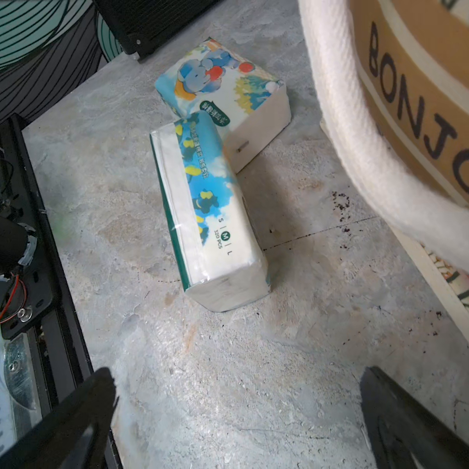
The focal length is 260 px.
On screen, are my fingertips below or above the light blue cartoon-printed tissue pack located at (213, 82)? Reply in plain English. The fingertips appear below the light blue cartoon-printed tissue pack located at (213, 82) in the picture.
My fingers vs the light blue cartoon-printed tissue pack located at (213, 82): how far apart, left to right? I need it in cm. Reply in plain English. To be in line with the light blue cartoon-printed tissue pack located at (213, 82), the fingertips should slide 2.3 centimeters left.
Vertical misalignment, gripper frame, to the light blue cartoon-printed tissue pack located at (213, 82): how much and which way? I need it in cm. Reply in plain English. The TCP, moving up or down in the tool frame to center on the light blue cartoon-printed tissue pack located at (213, 82), needs to go 9.6 centimeters up.
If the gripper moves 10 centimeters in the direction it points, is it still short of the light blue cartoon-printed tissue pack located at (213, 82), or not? Yes.
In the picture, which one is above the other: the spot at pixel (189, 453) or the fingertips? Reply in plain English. In the picture, the fingertips are above the spot at pixel (189, 453).
